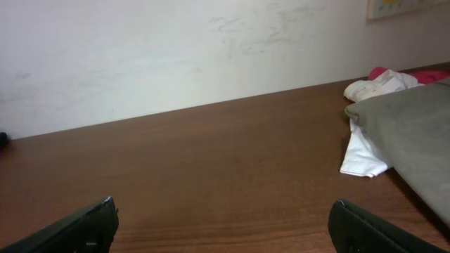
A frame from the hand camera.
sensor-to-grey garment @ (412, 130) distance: 32.8cm
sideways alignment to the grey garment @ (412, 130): right by 27.3cm
